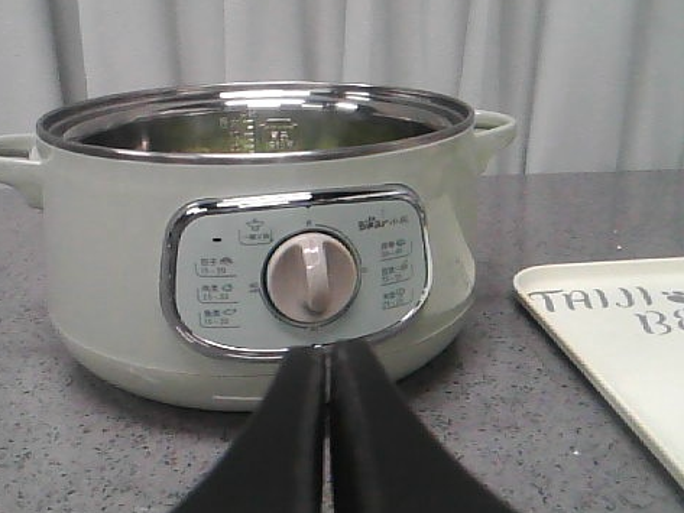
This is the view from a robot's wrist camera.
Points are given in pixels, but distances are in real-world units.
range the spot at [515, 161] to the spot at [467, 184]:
46.6 centimeters
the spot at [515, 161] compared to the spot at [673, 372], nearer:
the spot at [673, 372]
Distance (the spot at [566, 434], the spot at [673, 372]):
8.7 centimeters
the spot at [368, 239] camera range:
31.0 centimeters
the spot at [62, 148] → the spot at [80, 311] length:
7.7 centimeters
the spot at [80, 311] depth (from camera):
33.9 centimeters
